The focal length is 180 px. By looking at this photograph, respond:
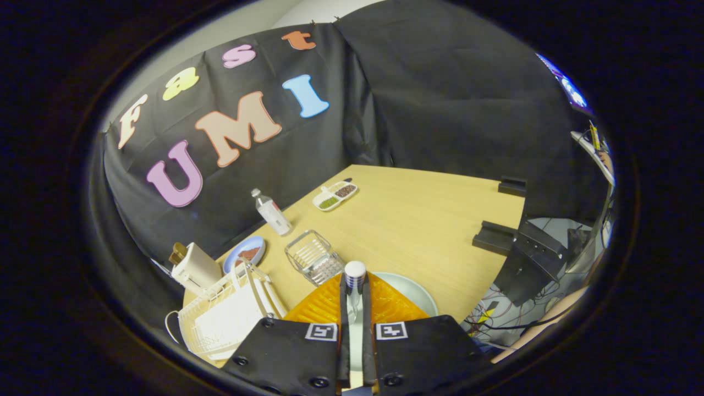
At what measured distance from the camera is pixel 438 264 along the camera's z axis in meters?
0.299

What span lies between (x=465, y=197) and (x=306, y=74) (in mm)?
1066

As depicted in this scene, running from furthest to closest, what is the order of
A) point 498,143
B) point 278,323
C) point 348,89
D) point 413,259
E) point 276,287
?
point 348,89
point 498,143
point 276,287
point 413,259
point 278,323

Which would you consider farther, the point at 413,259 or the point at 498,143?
the point at 498,143

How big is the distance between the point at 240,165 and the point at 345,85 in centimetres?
79.7

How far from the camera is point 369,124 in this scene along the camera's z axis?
99.9cm

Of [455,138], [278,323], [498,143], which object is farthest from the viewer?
[455,138]

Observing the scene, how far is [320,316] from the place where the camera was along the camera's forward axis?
0.080 m

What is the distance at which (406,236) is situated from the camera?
397mm

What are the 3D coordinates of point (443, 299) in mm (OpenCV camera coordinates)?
(145, 179, 233)

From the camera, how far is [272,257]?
502 mm

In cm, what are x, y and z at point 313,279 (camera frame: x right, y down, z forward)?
(-7.9, 15.7, 30.3)

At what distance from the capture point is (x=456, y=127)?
0.730 meters

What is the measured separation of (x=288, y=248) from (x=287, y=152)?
0.692 metres

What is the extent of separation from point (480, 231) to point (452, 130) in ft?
2.394

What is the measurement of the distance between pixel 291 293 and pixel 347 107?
42.11 inches

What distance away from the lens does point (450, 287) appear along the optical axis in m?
0.247

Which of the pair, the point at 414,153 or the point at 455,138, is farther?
the point at 414,153

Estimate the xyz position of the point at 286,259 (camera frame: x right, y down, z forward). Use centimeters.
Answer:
(-20.0, 17.9, 47.4)

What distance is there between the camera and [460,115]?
668 millimetres

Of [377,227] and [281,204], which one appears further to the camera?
[281,204]

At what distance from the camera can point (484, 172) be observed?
0.766 m

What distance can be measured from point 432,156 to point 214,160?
1.185 metres
